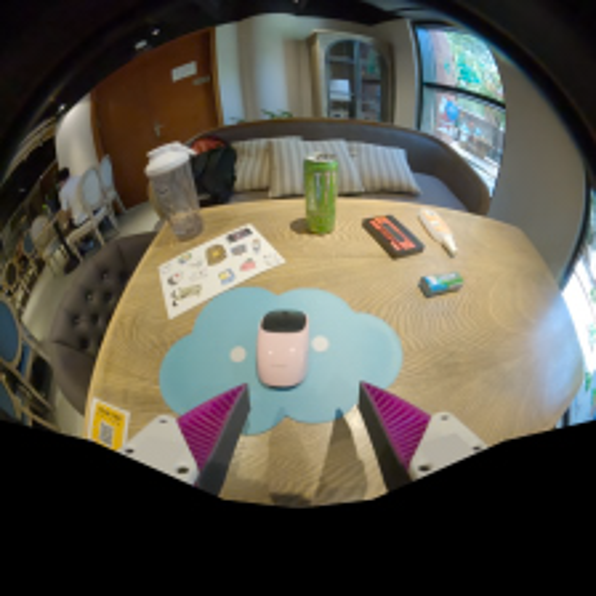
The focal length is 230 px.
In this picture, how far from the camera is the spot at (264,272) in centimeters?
38.1 centimetres
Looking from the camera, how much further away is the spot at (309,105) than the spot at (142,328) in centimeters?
165.5 centimetres
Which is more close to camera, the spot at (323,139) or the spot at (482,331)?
The spot at (482,331)
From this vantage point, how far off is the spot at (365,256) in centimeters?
39.5 centimetres
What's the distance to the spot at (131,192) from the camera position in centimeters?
243.5 centimetres
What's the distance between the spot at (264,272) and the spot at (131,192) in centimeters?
345.1 centimetres
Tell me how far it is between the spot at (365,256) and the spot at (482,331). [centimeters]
24.5 centimetres
